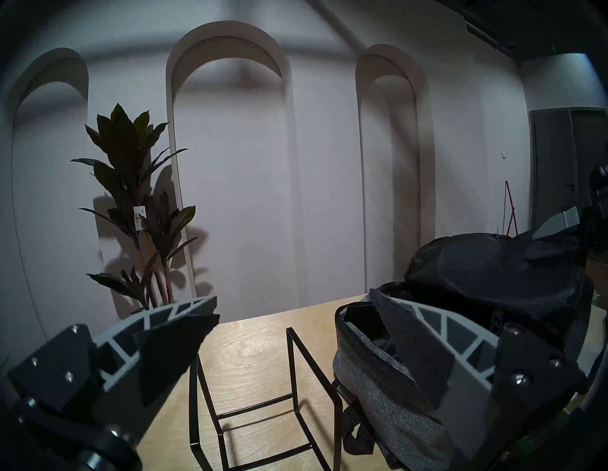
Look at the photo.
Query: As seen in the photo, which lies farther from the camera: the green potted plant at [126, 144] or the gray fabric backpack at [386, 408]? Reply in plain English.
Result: The green potted plant, by depth.
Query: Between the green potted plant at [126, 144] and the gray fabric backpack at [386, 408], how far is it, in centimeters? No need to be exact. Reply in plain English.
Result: Roughly 132 centimetres in a straight line.
